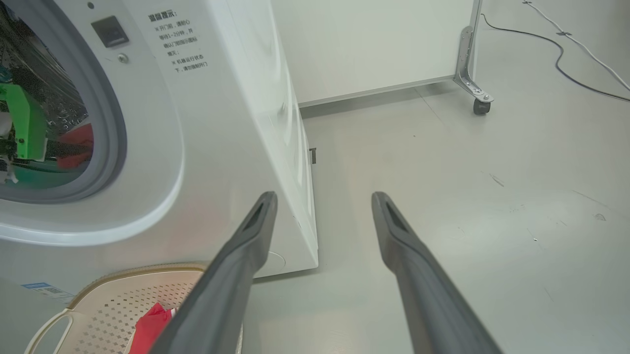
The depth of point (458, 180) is 22 inches.
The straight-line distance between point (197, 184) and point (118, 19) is 6 inches.
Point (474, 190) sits 21 inches from the camera.
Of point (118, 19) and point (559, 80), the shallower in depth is point (118, 19).
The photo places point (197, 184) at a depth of 11 inches.
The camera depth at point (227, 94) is 8 inches.
